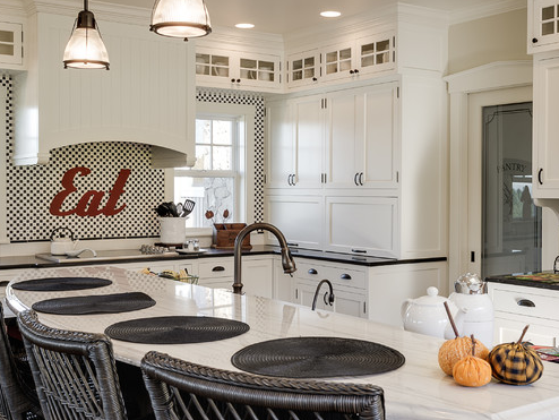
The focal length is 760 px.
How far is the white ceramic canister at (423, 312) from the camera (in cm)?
204.5
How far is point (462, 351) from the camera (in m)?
1.587
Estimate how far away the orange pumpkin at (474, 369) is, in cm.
149.4
